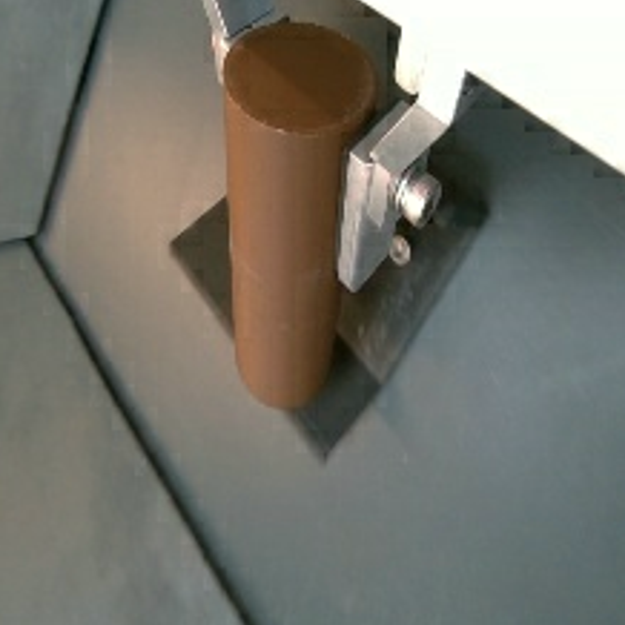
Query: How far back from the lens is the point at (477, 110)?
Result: 7.7 in.
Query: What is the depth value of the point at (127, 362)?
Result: 12.7 in.
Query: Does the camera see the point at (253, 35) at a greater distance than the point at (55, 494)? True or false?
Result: False.
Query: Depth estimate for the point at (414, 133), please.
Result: 4.1 in.
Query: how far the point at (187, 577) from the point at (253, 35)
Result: 9.7 in.
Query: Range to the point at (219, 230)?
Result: 9.7 in.
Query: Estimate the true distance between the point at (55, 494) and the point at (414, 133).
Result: 11.8 in.
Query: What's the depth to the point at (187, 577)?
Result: 11.0 in.
